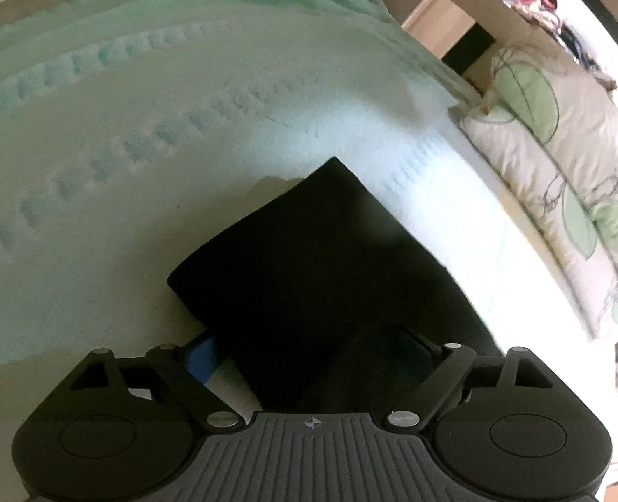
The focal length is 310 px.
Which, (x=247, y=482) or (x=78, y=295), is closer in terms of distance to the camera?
(x=247, y=482)

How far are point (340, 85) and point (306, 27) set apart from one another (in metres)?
0.136

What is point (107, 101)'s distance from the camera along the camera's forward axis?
0.504 feet

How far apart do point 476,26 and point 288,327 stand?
0.895 meters

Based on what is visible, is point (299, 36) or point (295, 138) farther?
point (299, 36)

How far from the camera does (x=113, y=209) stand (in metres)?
0.133

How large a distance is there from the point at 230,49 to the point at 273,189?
16.7 centimetres

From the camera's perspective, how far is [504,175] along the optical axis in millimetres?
420

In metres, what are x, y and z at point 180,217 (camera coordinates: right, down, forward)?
(-0.069, -0.018, 0.151)

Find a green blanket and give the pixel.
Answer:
(191, 8)

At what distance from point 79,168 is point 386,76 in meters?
0.388

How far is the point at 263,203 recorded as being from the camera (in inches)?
7.21

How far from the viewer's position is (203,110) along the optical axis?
18.8 centimetres

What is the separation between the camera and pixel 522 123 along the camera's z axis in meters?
0.356

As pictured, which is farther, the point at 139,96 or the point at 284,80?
the point at 284,80

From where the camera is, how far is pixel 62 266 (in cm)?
10.9

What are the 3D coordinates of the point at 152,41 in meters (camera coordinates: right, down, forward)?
(-0.139, -0.187, 0.193)

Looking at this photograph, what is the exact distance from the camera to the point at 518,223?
0.397 meters
